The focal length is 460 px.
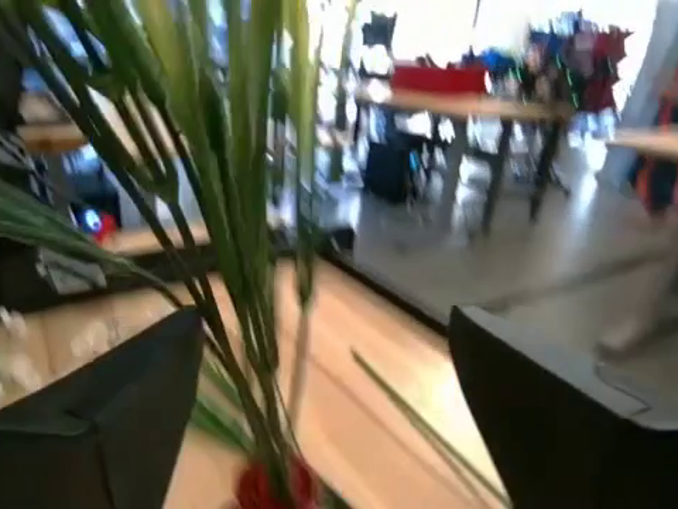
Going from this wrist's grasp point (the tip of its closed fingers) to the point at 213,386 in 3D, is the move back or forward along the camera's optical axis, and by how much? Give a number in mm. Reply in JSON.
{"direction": "forward", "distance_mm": 267}

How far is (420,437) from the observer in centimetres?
35.8

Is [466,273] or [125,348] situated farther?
[466,273]

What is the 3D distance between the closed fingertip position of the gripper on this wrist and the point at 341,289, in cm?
45.3

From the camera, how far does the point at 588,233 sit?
334.7 centimetres

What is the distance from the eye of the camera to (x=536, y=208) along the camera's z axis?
3.675 metres

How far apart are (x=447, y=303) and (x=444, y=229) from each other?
3.308 feet

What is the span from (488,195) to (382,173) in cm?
80.7

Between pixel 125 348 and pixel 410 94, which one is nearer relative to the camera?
pixel 125 348

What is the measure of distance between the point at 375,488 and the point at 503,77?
141.38 inches

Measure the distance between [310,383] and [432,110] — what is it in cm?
230.9

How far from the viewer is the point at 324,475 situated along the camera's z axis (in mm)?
314

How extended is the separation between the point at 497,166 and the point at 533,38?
1.054 meters

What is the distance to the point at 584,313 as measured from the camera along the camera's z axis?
2289 mm

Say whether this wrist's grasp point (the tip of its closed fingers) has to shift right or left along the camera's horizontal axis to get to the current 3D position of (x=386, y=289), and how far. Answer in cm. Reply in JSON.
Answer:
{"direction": "right", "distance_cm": 5.5}

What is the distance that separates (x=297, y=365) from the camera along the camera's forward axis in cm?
41.9

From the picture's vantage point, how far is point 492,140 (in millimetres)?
3163

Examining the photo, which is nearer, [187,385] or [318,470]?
[187,385]

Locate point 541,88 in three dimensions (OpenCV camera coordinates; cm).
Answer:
(139.6, -115.2, 330.6)

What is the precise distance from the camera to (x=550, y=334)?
6.843 ft

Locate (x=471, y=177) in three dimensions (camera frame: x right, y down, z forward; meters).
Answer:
(0.934, -0.551, 3.383)

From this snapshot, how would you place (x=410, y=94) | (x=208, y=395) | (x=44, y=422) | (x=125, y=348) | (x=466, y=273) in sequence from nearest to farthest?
(x=44, y=422), (x=125, y=348), (x=208, y=395), (x=466, y=273), (x=410, y=94)

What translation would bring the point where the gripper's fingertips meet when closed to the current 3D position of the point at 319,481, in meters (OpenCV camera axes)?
(-0.013, 0.133, 0.196)

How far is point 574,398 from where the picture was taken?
7.1 centimetres

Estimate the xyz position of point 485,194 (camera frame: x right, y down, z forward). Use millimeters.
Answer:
(973, -404, 3190)

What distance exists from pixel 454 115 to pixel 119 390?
8.340 ft

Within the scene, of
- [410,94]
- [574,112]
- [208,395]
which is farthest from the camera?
[574,112]
